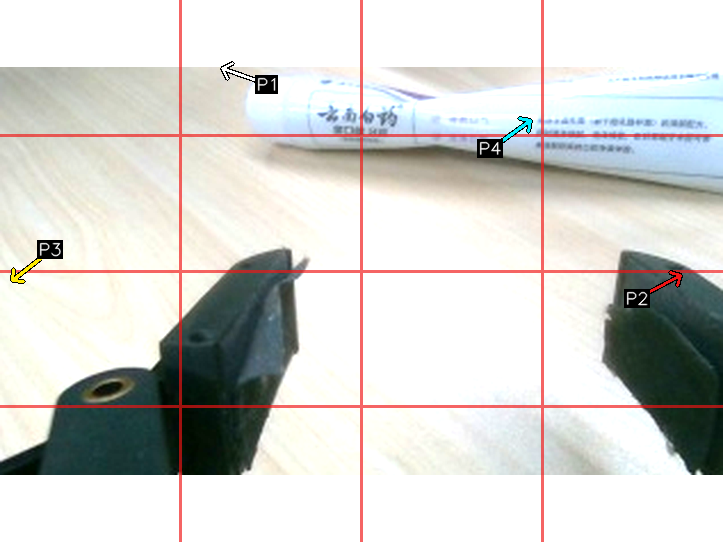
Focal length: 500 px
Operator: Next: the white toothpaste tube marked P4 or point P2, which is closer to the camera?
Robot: Looking at the white toothpaste tube marked P4 and point P2, what sits nearer the lens is point P2.
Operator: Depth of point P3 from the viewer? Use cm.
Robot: The distance between the lens and point P3 is 22 centimetres.
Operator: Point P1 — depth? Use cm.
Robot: Measured from the camera, point P1 is 27 centimetres away.
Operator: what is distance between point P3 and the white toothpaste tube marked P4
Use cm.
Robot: Point P3 and the white toothpaste tube marked P4 are 21 centimetres apart.
